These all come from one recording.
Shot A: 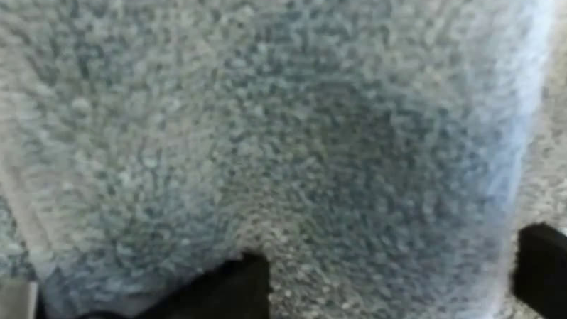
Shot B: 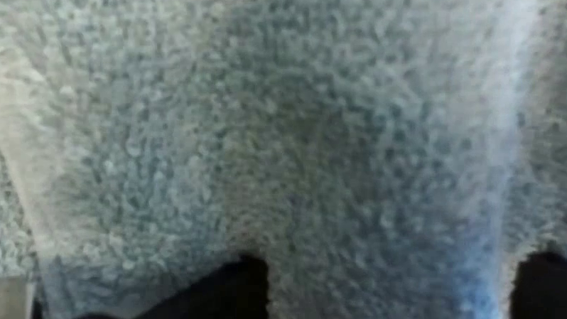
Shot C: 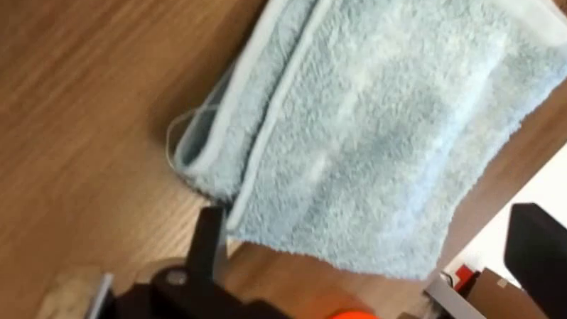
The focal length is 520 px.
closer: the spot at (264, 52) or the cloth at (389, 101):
spot at (264, 52)
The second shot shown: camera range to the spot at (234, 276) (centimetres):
12.3
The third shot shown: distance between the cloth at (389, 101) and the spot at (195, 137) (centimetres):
9.5
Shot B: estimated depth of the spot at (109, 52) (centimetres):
11.3
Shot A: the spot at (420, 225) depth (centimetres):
13.6
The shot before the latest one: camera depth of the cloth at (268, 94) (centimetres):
12.1
